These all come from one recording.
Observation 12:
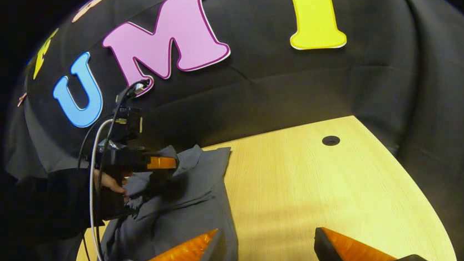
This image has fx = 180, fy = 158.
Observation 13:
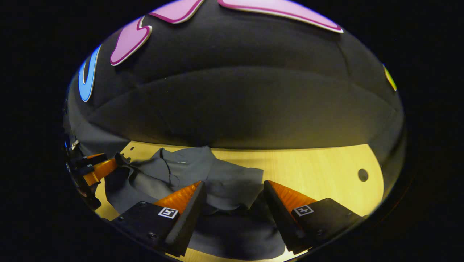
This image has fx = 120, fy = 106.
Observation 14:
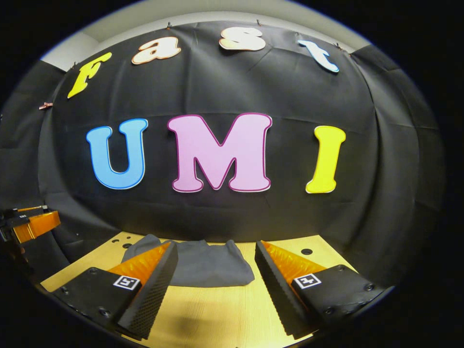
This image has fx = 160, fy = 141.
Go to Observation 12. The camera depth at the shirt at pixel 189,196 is eighteen inches.
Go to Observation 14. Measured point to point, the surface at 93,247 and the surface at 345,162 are fifty-seven inches apart.
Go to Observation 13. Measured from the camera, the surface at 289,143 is ten inches away.
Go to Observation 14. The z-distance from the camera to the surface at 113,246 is twenty inches.
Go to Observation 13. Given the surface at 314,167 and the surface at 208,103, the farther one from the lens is the surface at 314,167.
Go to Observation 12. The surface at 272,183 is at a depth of sixteen inches.
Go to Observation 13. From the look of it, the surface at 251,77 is five inches from the camera.
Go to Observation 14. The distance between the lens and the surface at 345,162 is twenty-one inches.
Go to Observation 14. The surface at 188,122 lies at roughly nineteen inches from the camera.
